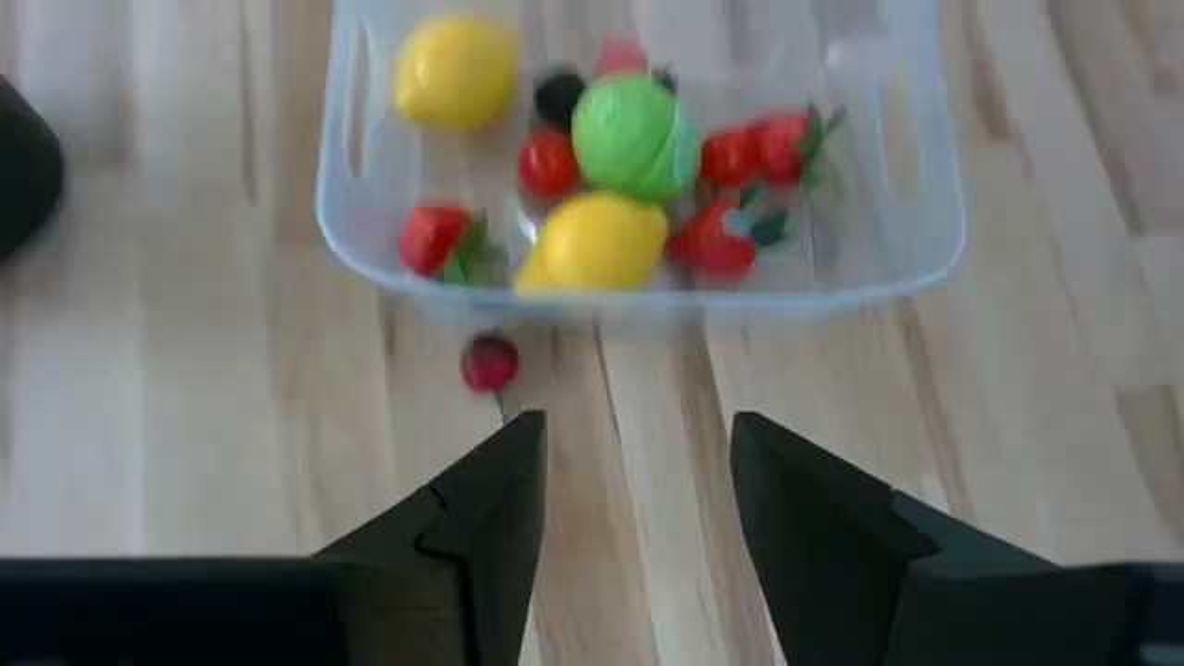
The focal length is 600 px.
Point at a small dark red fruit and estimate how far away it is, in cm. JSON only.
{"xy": [491, 354], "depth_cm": 22.2}
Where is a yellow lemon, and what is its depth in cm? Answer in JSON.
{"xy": [457, 54], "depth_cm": 22.5}
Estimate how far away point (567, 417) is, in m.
0.24
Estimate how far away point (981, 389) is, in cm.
26.0
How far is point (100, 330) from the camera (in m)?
0.22
